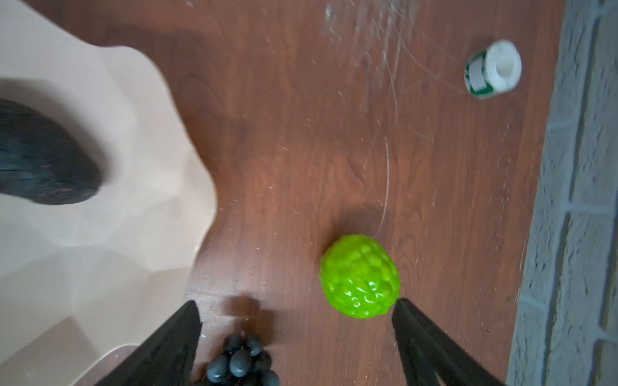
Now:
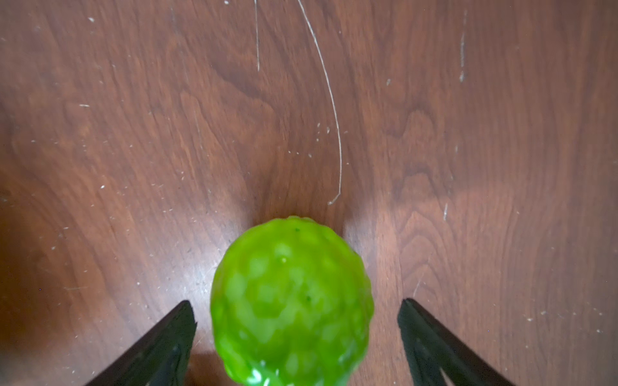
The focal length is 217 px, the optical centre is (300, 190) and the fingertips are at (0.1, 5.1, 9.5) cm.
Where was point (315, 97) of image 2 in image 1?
[381, 189]
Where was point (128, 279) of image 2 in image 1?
[253, 244]
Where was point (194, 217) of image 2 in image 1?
[307, 221]
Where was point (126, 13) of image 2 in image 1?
[323, 124]
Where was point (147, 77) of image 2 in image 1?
[319, 150]
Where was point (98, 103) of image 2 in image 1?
[291, 150]
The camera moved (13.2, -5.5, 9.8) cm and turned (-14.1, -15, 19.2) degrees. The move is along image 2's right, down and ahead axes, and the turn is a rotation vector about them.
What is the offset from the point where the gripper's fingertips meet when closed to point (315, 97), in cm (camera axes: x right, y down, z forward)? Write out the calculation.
Match in image 1: (381, 189)
Lens distortion: small
With the camera's turn undone = (381, 189) rotated by (14.1, 15, -19.2) degrees = (444, 87)
Disparity in x = 444 - 315 = 129 px
Pixels from centre = 444 - 300 = 144 px
Depth = (focal length * move right - pixels from centre * move ahead) / disparity = (217 * 13.2 - 144 * 9.8) / 129 = (2864.4 - 1411.2) / 129 = 1453.2 / 129 = 11.3 cm
Right of the camera ~ 0.8 cm
Down from the camera ~ -4.5 cm
Offset = (right, down, depth) - fingertips = (0.8, -4.5, 11.3) - (0.1, 5.1, 9.5) = (0.7, -9.6, 1.8) cm
Is that point where the fingertips would close? no
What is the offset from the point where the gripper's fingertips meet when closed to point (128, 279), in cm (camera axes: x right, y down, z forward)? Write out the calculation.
Match in image 1: (253, 244)
Lens distortion: small
With the camera's turn undone = (253, 244) rotated by (14.1, 15, -19.2) degrees = (321, 192)
Disparity in x = 321 - 128 = 193 px
Pixels from centre = 321 - 300 = 21 px
Depth = (focal length * move right - pixels from centre * move ahead) / disparity = (217 * 13.2 - 21 * 9.8) / 193 = (2864.4 - 205.8) / 193 = 2658.6 / 193 = 13.8 cm
Right of the camera ~ -11.0 cm
Down from the camera ~ 5.3 cm
Offset = (right, down, depth) - fingertips = (-11.0, 5.3, 13.8) - (0.1, 5.1, 9.5) = (-11.1, 0.2, 4.3) cm
Is that point where the fingertips would close? no
